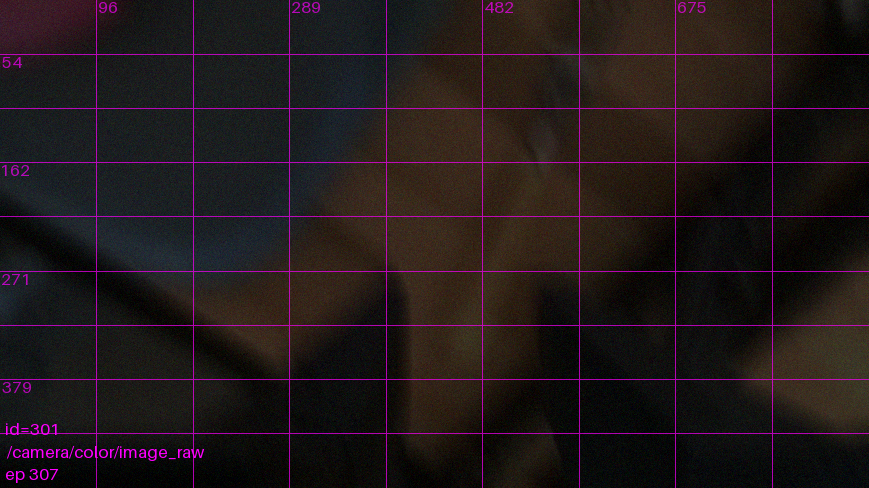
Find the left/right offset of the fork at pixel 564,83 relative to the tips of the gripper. Around 57 millimetres to the right.
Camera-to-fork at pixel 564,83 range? Somewhere near 294 millimetres.
